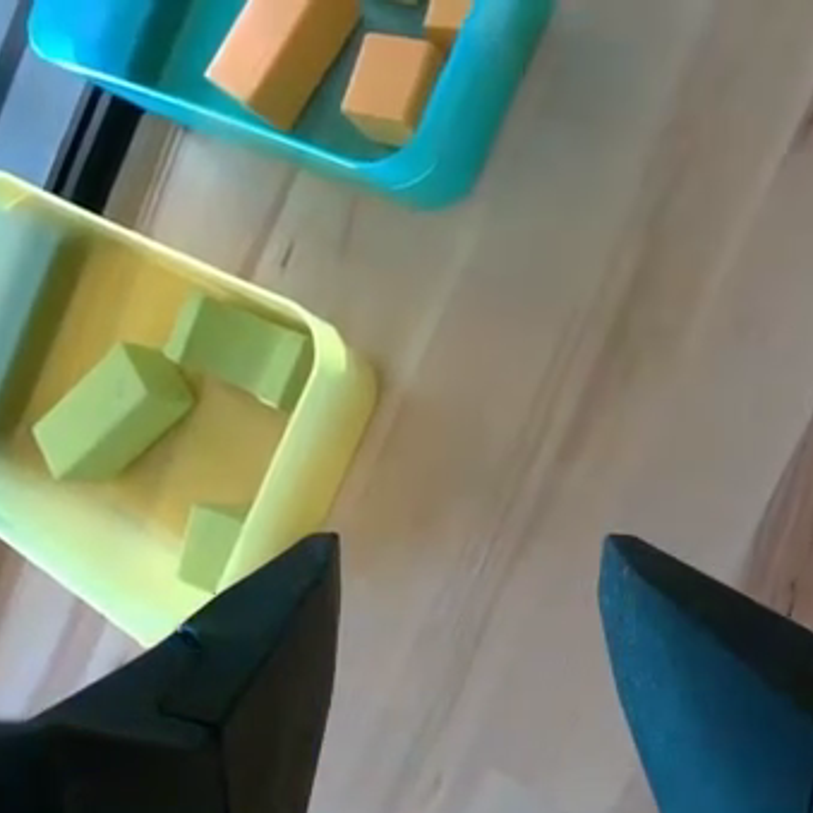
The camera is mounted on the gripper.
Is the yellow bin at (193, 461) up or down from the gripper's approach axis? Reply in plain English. For pointing at the yellow bin at (193, 461), the required vertical shift in the gripper's own frame is down.
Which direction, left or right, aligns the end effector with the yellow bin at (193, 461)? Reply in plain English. To bring the tool in line with the yellow bin at (193, 461), nudge it left.
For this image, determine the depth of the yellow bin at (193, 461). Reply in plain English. Measured from the camera, the yellow bin at (193, 461) is 33.7 centimeters away.
